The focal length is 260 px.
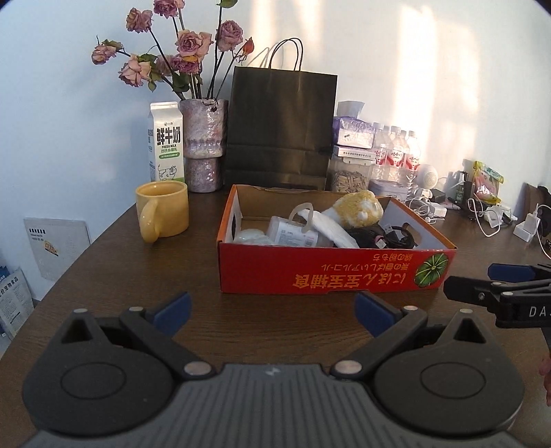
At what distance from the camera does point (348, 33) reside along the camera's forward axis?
1.854 feet

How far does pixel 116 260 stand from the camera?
0.340 m

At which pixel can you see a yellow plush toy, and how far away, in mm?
(358,207), 362 mm

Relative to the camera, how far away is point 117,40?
1.725 ft

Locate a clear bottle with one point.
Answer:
(293,234)

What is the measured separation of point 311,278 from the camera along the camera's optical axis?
0.298m

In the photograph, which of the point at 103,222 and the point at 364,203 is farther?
the point at 103,222

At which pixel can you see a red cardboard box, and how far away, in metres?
(331, 272), 0.296 metres

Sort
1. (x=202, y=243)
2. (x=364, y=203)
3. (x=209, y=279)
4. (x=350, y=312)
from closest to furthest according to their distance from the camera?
(x=350, y=312) < (x=209, y=279) < (x=364, y=203) < (x=202, y=243)

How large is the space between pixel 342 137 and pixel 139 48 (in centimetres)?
65.3

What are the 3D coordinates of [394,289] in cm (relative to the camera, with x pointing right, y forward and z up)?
(16.7, 32.0, -8.2)

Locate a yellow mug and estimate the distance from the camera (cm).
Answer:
(162,214), 39.3 cm

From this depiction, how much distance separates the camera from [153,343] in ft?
0.223

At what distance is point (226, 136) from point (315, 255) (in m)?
0.451

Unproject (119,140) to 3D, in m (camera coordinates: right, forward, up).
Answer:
(-0.487, 0.670, 0.282)

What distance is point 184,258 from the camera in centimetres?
36.6

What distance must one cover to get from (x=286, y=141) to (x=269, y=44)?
304mm

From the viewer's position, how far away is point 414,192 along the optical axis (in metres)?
0.747

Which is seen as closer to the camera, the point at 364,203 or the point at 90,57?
the point at 364,203

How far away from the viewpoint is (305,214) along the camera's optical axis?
1.154 feet

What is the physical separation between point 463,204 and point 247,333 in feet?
2.860

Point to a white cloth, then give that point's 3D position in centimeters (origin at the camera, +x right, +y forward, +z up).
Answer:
[332, 229], at (8.5, 36.2, 0.0)
